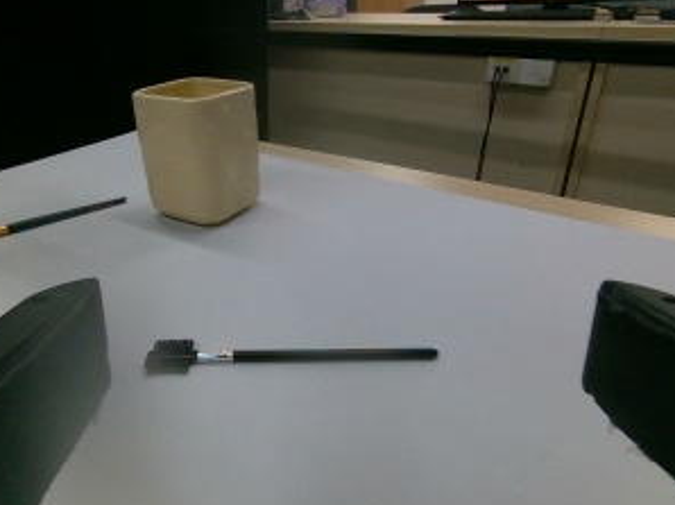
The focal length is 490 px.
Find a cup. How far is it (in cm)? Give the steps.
Position in the image: (200, 150)
Edges: (143, 156), (258, 146)
Size in pixels = √((258 − 143)² + (156 − 146)²) = 115 px
Physical size ≈ 9.8 cm
Depth = focal length × physical size ÷ size in pixels = 490 × 9.8 ÷ 115 = 41.8 cm
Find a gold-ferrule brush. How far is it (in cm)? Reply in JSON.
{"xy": [30, 225], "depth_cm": 44.0}
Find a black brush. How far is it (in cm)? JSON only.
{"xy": [297, 356], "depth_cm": 27.6}
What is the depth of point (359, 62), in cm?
156.1
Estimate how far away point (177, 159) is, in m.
0.399
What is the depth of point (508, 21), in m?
1.316
